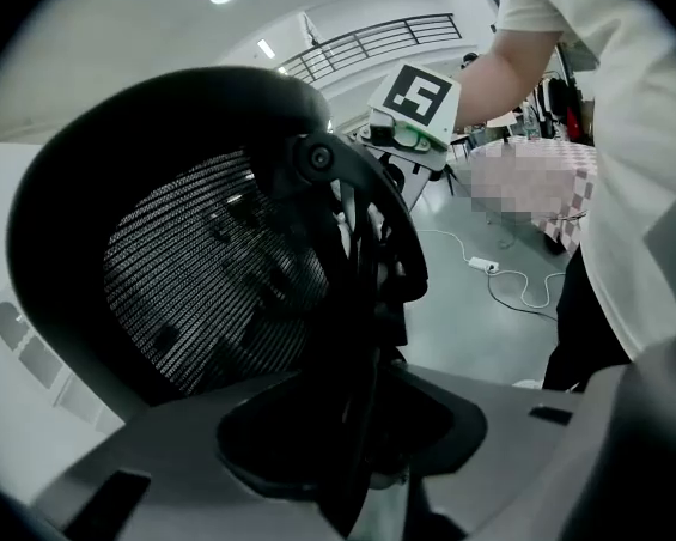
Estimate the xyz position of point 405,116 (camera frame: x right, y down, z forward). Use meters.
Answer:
(0.069, -0.161, 0.147)

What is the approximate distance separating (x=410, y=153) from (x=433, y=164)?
0.03 meters

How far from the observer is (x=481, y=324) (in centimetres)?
89.3

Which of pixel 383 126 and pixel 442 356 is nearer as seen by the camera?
pixel 383 126

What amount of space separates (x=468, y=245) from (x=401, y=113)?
66.40 inches

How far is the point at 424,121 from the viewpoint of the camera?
0.464ft

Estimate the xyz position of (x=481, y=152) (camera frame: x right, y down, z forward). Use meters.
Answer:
(1.138, -0.946, 1.042)

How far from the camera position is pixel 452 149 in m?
3.37

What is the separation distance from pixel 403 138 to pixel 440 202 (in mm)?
2611

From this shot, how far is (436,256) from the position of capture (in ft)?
5.07

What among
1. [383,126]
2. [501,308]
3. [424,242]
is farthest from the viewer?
[424,242]

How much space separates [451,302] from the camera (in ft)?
3.71

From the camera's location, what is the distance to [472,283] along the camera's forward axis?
1.14 m

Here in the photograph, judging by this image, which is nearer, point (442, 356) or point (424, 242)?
point (442, 356)

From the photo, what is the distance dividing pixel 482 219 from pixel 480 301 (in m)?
1.08

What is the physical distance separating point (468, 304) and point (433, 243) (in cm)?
84.2

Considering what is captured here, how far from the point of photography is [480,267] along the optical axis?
1163 millimetres

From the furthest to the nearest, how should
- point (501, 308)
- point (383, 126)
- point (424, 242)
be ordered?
point (424, 242) > point (501, 308) > point (383, 126)

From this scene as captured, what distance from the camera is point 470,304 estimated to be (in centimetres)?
102.8

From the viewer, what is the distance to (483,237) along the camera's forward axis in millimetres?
1375

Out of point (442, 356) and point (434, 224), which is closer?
point (442, 356)

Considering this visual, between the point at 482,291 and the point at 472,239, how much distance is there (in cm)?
64.5

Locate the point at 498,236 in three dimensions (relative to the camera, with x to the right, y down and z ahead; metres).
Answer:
(1.447, -0.309, 1.284)
